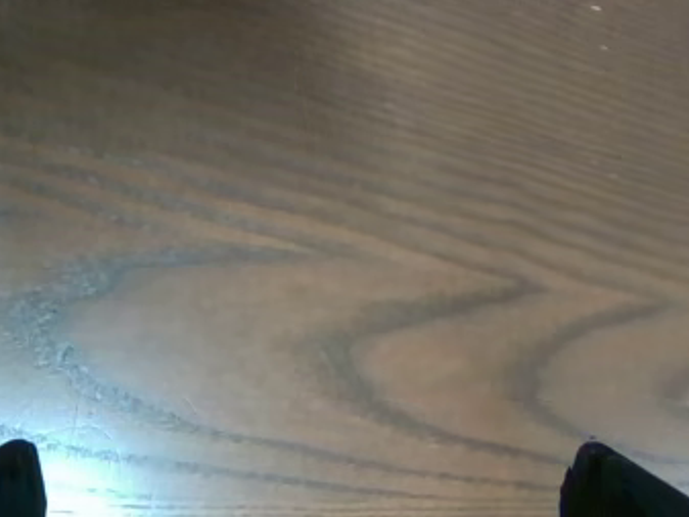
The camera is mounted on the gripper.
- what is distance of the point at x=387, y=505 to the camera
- approx. 27.9 centimetres
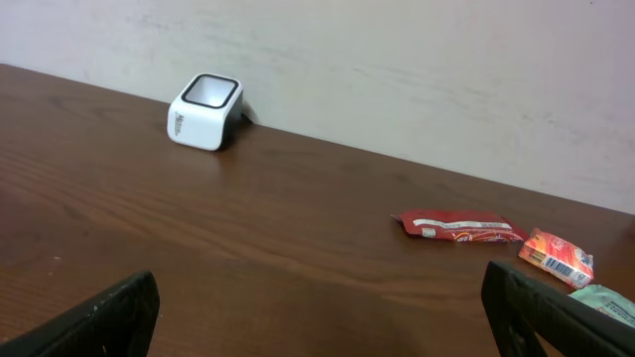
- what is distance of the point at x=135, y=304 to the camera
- approx. 8.2 centimetres
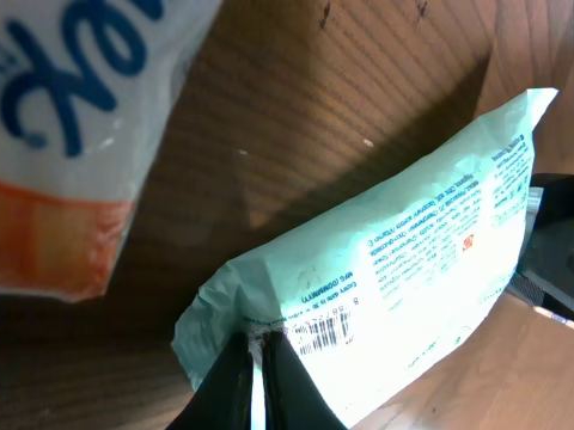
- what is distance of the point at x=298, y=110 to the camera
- approx. 8.3 centimetres
